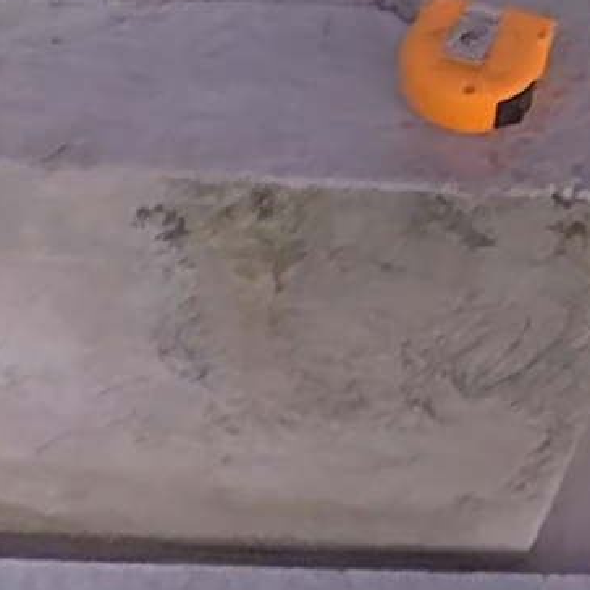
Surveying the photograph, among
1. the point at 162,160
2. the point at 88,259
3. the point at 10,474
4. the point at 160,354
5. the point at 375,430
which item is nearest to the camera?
the point at 162,160

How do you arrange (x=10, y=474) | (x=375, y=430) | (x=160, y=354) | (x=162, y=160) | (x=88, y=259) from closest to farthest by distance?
(x=162, y=160) → (x=88, y=259) → (x=160, y=354) → (x=375, y=430) → (x=10, y=474)

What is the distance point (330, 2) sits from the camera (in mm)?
499

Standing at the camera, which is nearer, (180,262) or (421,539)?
(180,262)

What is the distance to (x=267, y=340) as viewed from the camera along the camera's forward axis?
0.550 m

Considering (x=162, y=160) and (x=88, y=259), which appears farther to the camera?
(x=88, y=259)

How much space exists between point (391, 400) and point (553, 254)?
0.479ft

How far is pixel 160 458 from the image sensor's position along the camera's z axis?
2.168 ft

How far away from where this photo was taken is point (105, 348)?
1.839 feet

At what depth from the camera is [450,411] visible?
597mm

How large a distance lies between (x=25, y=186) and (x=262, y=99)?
0.102 metres

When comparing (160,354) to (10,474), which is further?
(10,474)

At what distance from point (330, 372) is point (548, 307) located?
119 mm

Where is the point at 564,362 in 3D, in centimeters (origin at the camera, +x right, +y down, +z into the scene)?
(13.3, 3.4, 55.2)

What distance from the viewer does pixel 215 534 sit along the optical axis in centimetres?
74.5

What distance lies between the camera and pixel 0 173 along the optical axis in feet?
1.487

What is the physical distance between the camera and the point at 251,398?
0.599 m

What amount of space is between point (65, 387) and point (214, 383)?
3.05 inches

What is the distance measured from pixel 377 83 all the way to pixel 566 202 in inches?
3.82

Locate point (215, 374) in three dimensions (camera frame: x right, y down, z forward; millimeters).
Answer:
(-39, 39, 579)

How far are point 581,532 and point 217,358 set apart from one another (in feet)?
1.222

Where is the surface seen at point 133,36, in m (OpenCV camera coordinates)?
(-0.071, -0.113, 0.489)

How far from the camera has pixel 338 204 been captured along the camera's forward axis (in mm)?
456
